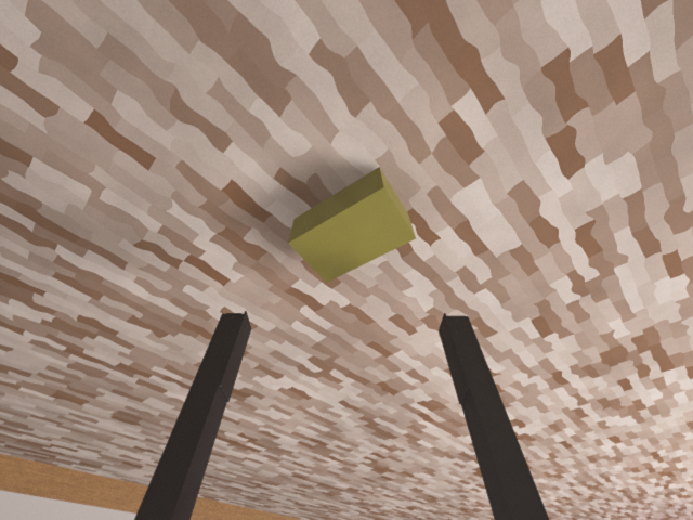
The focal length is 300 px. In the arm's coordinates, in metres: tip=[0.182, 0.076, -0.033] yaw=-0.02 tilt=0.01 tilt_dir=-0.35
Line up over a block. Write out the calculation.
Block: at (352, 228)
Going straight down, the gripper lands at: (345, 256)
Offset right in the picture ~ 0.003 m
Offset up in the picture ~ 0.034 m
Picture right, in the arm's axes = (cos(yaw), sin(yaw)) = (cos(-0.02), sin(-0.02)) = (1.000, -0.020)
Picture up, in the arm's axes = (-sin(yaw), cos(yaw)) = (0.020, 1.000)
Move = offset right * picture right + offset up * picture up = 0.003 * (1.000, -0.020) + 0.034 * (0.020, 1.000) = (0.004, 0.034) m
New position = tip + move = (0.182, 0.076) + (0.004, 0.034) = (0.186, 0.110) m
Length of the move = sqrt(0.004**2 + 0.034**2) = 0.034 m
Lined up before the move (within 0.02 m)? 0.034 >= 0.02, so no
